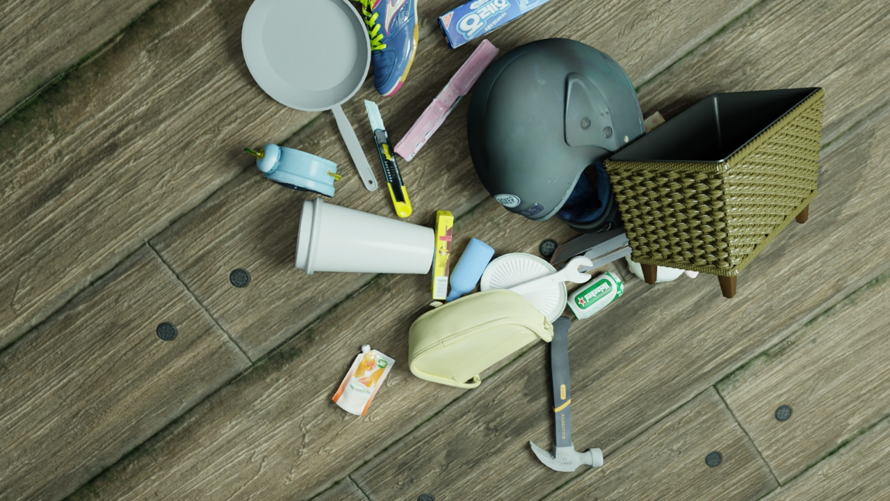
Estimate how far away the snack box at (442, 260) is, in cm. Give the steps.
Endpoints: (445, 210), (438, 300)
True size ≈ 15.8 cm
Size in the image = √((445 - 438)² + (300 - 210)²) = 90 px
Focal length ≈ 640 px
Depth = focal length · true size / size in the image = 640 · 15.8 / 90 = 112.4 cm
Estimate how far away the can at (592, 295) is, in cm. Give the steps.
Endpoints: (572, 311), (620, 277)
True size ≈ 10.6 cm
Size in the image = √((620 - 572)² + (311 - 277)²) = 59 px
Depth = focal length · true size / size in the image = 640 · 10.6 / 59 = 115.0 cm
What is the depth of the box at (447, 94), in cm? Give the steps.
Endpoints: (492, 44), (400, 157)
True size ≈ 24.1 cm
Size in the image = √((492 - 400)² + (157 - 44)²) = 146 px
Depth = focal length · true size / size in the image = 640 · 24.1 / 146 = 105.6 cm
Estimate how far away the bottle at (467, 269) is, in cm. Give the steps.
Endpoints: (483, 242), (449, 301)
True size ≈ 12.3 cm
Size in the image = √((483 - 449)² + (301 - 242)²) = 68 px
Depth = focal length · true size / size in the image = 640 · 12.3 / 68 = 115.8 cm
